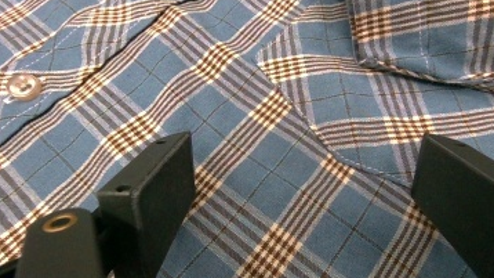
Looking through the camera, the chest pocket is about 12 cm away.
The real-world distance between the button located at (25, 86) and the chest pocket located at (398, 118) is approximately 15 cm.
